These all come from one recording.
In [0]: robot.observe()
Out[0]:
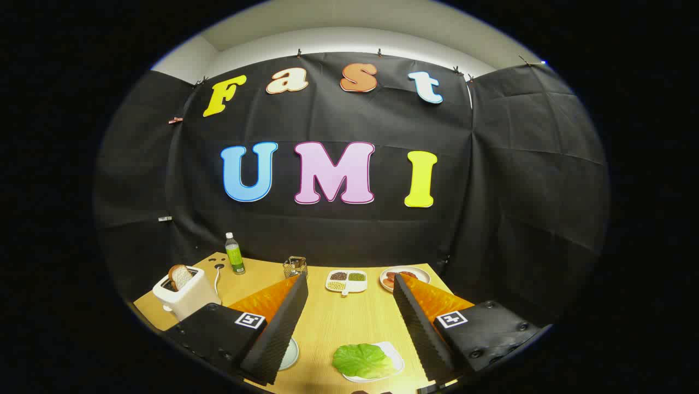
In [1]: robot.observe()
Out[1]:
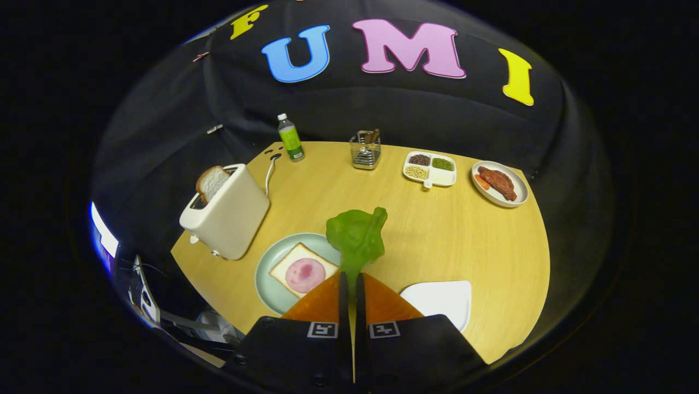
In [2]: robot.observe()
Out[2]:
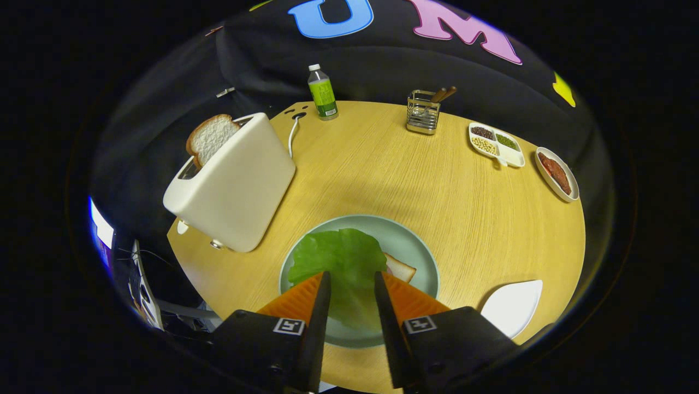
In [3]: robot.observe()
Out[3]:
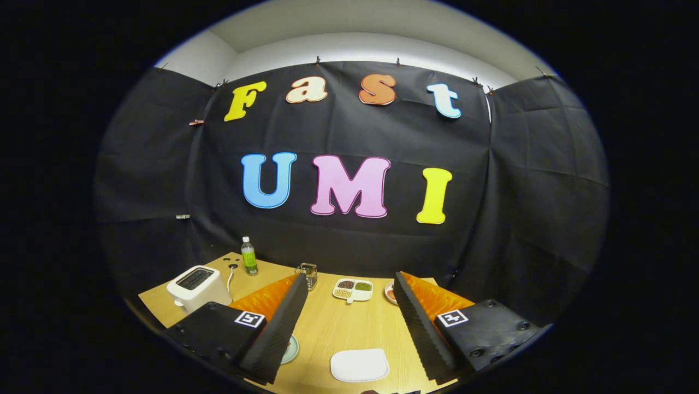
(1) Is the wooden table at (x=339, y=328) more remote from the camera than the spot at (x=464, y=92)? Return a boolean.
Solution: false
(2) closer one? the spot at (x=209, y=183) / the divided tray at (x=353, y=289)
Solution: divided tray at (x=353, y=289)
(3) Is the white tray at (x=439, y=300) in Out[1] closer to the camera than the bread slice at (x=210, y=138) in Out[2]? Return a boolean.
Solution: false
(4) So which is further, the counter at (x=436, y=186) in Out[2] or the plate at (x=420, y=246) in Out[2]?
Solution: counter
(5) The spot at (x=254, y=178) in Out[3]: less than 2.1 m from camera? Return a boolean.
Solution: true
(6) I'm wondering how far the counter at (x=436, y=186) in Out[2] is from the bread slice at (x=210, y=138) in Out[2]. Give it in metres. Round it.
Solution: 0.37
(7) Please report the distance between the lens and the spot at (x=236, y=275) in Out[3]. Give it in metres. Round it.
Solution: 0.65
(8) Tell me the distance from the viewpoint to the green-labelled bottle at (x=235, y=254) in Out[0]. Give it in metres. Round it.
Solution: 0.60
